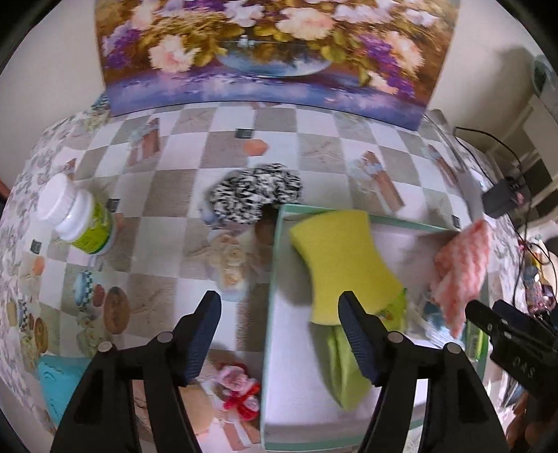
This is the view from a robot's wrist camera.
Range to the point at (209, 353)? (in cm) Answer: The depth is 17 cm.
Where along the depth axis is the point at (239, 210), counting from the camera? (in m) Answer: Depth: 0.21 m.
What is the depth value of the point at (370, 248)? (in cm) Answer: The depth is 17 cm.
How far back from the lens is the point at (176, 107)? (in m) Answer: Close to 0.30 m.
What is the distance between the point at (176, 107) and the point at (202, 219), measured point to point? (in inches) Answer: 9 in
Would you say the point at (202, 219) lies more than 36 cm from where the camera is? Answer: No.
